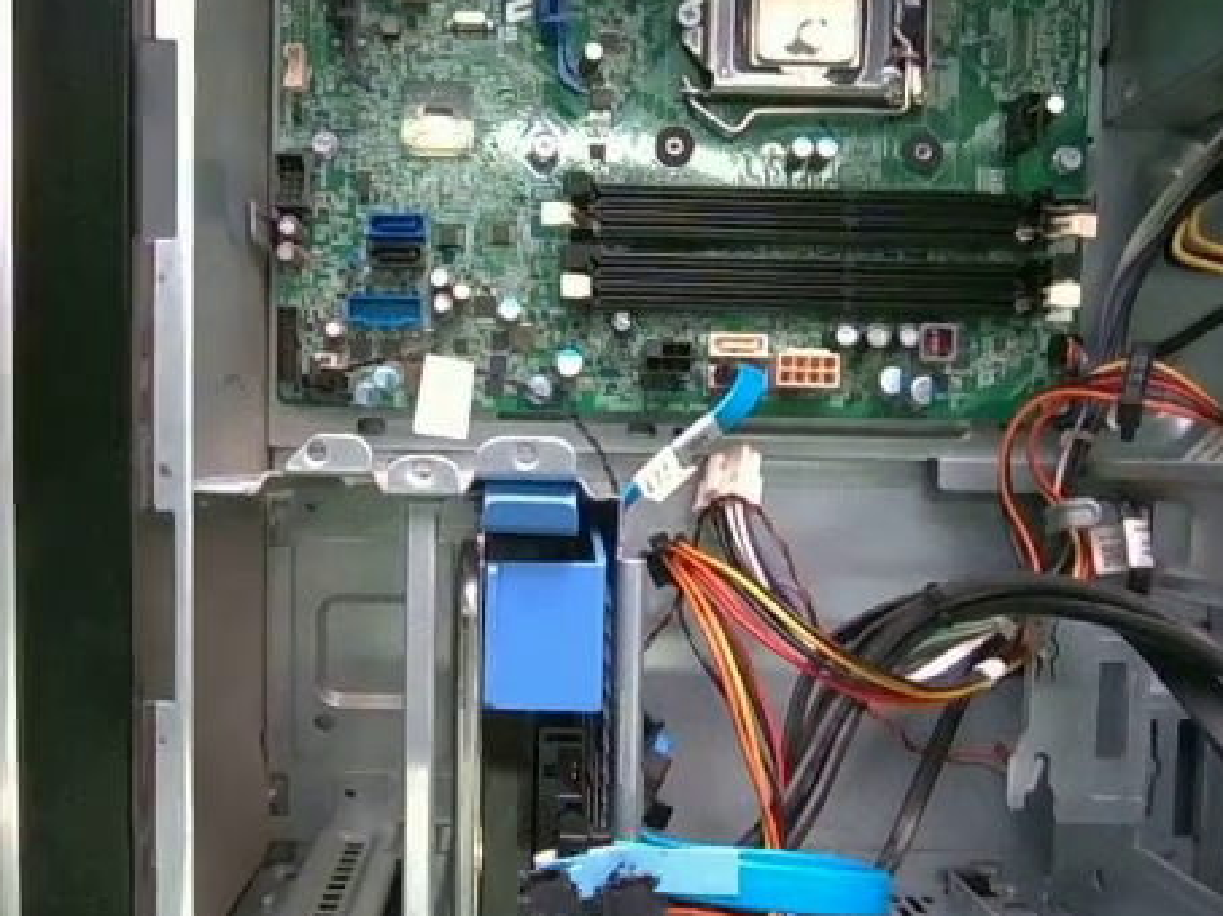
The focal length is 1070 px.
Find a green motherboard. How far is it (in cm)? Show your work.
Pixel: (639, 125)
Endpoints: (279, 134), (1087, 140)
Apparent size = sqrt((1087 - 279)**2 + (140 - 134)**2) = 808 px
Physical size ~ 24.7 cm
Depth = focal length * physical size / apparent size = 1070 * 24.7 / 808 = 32.7 cm
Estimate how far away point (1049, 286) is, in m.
0.306
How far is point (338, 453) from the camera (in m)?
0.187
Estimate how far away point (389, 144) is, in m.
0.324
